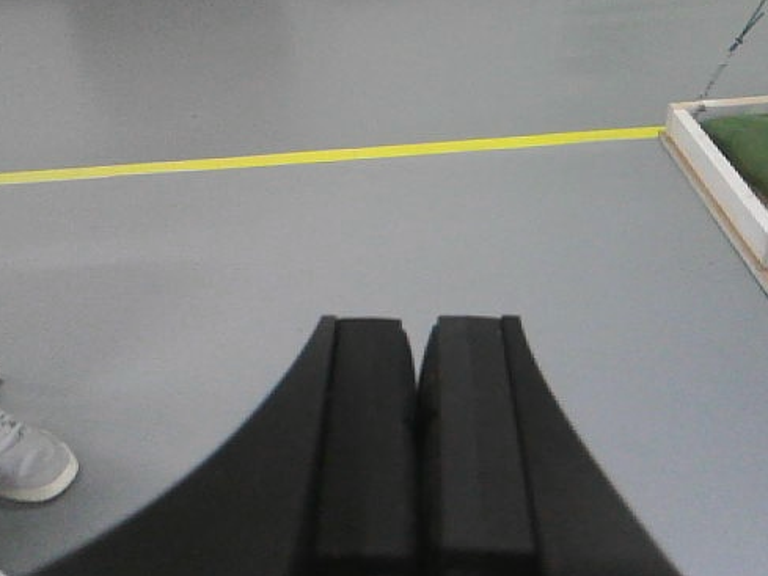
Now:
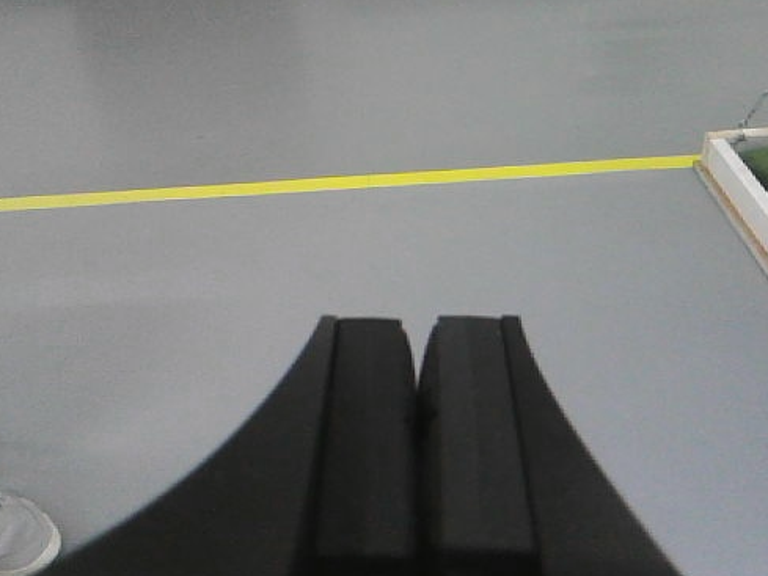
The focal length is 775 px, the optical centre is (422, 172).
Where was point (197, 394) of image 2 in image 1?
[198, 340]
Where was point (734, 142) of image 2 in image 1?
[695, 112]
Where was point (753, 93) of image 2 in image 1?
[716, 71]
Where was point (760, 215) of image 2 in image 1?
[717, 176]
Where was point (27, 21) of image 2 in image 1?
[23, 12]
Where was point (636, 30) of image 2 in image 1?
[609, 15]
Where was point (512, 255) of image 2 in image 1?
[489, 216]
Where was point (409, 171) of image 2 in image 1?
[393, 145]
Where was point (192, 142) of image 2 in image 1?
[187, 121]
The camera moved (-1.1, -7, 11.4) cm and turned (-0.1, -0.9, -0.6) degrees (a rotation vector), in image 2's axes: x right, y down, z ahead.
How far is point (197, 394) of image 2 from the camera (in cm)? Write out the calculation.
Match in image 1: (198, 340)
Lens distortion: small
With the camera's turn undone = (198, 340) rotated by (0.1, 0.9, 0.6) degrees = (209, 336)
Shift in y = 336 − 394 = -58 px
Pixels from centre = 336 − 172 = 164 px
Depth = (focal length × move down − pixels from centre × move ahead) ÷ shift = (775 × (-7) − 164 × 11.4) ÷ (-58) = (-5425 − 1869.6) ÷ (-58) = -7294.6 ÷ (-58) = 125.8 cm
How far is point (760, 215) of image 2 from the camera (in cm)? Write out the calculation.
Match in image 1: (717, 176)
Lens distortion: small
With the camera's turn undone = (717, 176) rotated by (0.1, 0.9, 0.6) degrees = (731, 178)
Shift in y = 178 − 215 = -37 px
Pixels from centre = 178 − 172 = 6 px
Depth = (focal length × move down − pixels from centre × move ahead) ÷ shift = (775 × (-7) − 6 × 11.4) ÷ (-37) = (-5425 − 68.4) ÷ (-37) = -5493.4 ÷ (-37) = 148.5 cm
